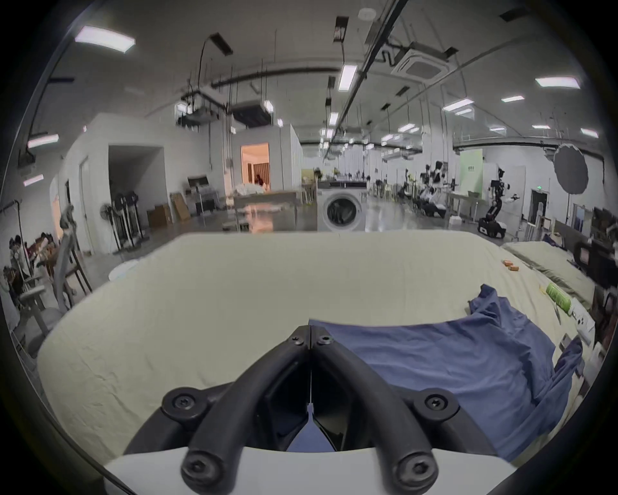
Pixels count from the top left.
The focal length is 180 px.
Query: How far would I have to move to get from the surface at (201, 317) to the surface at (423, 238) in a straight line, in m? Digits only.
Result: 1.03
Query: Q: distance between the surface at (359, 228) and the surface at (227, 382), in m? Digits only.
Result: 2.14
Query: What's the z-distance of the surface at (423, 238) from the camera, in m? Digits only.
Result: 0.86
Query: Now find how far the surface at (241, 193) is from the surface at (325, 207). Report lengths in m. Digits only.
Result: 1.01
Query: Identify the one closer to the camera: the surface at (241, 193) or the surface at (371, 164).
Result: surface at (241, 193)
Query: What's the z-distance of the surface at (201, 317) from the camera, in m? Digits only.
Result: 0.36
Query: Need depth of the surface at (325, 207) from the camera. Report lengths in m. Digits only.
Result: 2.10
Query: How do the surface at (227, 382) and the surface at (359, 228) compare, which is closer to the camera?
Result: surface at (227, 382)
